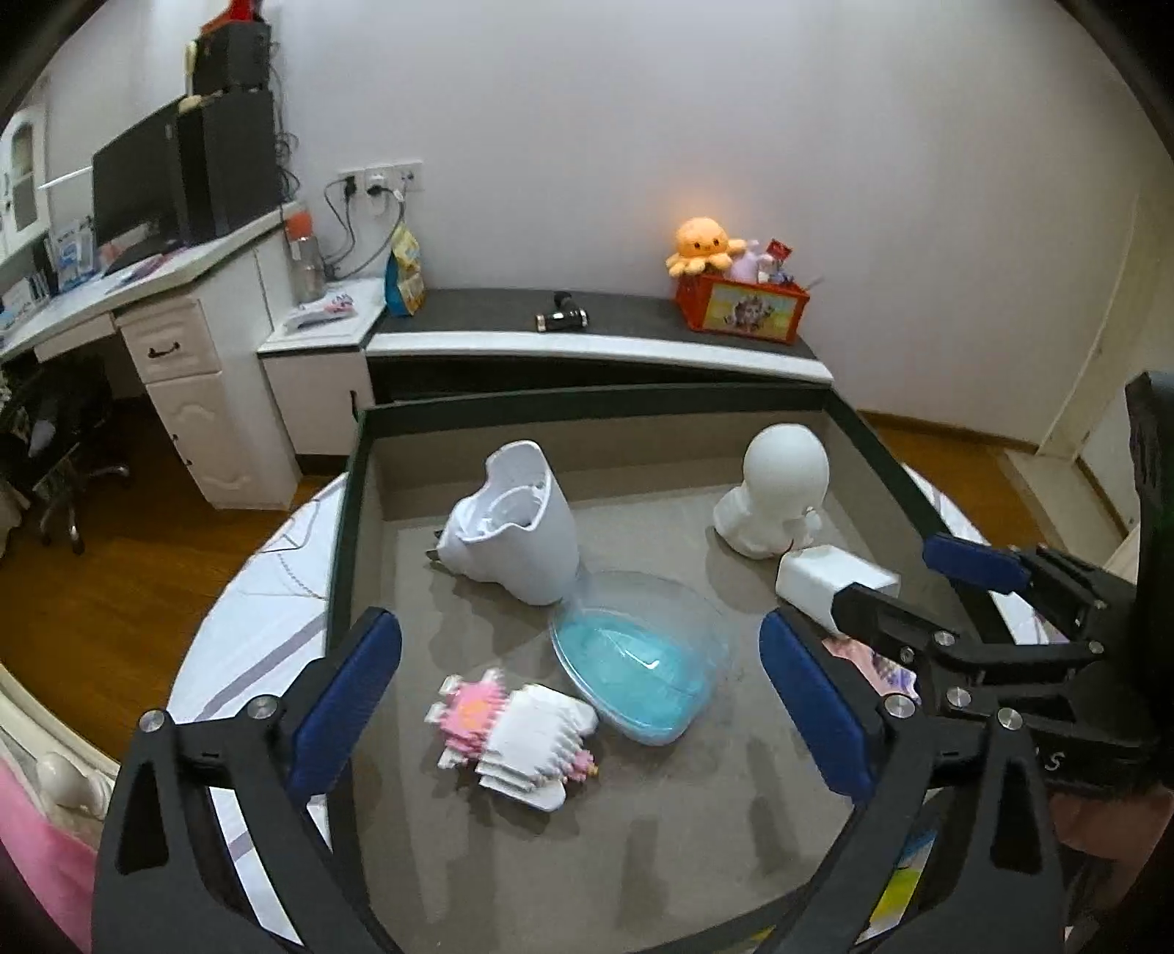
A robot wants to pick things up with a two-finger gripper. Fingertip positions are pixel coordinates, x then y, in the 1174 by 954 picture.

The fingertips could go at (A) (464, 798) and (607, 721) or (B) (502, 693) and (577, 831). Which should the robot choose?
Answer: A

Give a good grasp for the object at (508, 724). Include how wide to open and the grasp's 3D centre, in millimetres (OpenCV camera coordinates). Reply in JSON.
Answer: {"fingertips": [[468, 812], [537, 671]], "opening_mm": 63, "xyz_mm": [-26, 94, 144]}

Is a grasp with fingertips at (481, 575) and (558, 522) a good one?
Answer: No

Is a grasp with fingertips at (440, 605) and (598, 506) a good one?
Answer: Yes

